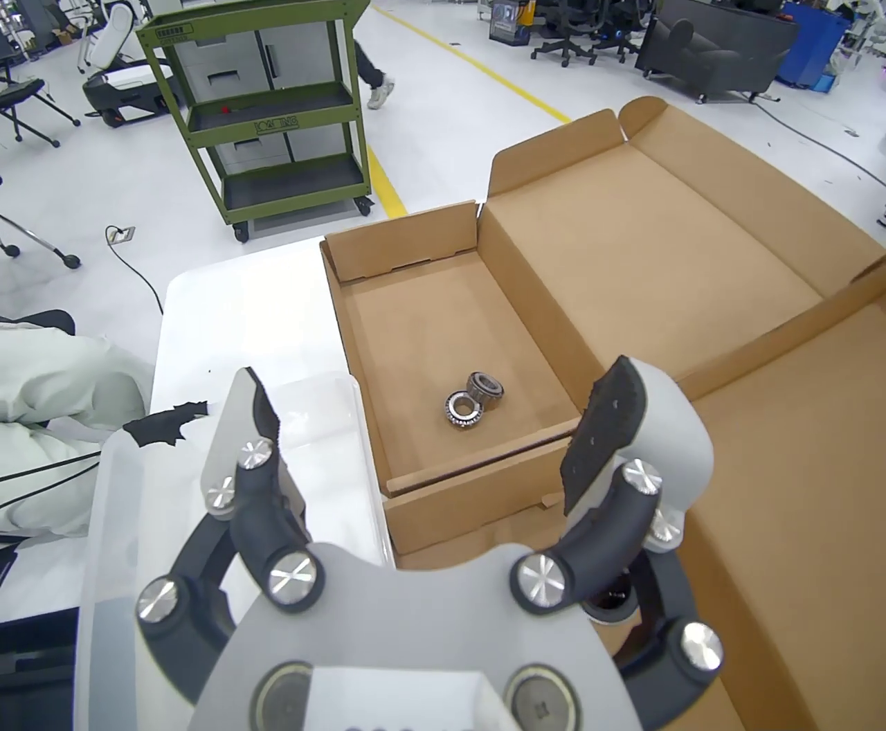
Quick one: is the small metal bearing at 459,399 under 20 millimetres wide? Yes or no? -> No.
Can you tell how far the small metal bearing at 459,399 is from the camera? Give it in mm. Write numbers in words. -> Three hundred thirty-two millimetres.
